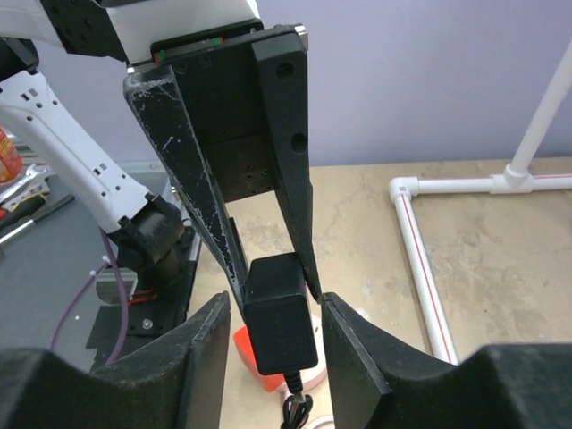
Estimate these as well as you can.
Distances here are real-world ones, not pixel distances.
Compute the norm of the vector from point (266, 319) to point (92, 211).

roughly 38.4 centimeters

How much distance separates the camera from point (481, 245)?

roughly 60.4 centimeters

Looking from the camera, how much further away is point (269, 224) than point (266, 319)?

roughly 50.8 centimeters

